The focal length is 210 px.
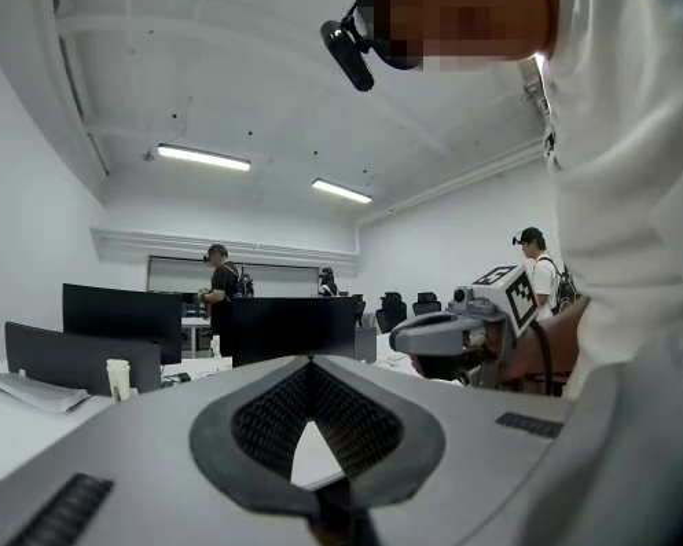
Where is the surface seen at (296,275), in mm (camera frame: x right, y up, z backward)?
(-1010, -71, -4568)

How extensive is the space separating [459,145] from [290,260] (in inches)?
148.40

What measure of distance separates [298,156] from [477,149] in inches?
116.63

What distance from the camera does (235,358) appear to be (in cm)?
70.6

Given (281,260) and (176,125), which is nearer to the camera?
(176,125)

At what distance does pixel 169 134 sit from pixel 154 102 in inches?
23.86

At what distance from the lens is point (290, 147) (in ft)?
9.240

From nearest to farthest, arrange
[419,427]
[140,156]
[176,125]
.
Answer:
[419,427] < [176,125] < [140,156]

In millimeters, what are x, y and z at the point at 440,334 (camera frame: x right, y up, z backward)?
(112, -70, -226)

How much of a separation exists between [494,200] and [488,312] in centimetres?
350.9

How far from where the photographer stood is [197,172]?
116.18 inches

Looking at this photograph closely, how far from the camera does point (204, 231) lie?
3.130m

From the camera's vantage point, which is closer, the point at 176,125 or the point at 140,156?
the point at 176,125

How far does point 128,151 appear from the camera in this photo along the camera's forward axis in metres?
1.965

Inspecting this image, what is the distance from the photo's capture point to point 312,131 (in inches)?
99.91

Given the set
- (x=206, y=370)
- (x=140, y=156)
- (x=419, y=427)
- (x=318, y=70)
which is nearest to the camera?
(x=419, y=427)

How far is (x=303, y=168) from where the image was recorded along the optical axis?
10.960 feet

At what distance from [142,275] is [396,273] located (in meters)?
4.717

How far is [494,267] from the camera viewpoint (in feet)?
9.117

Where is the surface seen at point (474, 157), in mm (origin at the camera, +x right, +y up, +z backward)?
(2237, 1797, -2860)

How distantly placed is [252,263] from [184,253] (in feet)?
4.424

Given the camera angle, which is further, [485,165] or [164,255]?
[164,255]

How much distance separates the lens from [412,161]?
10.904 ft
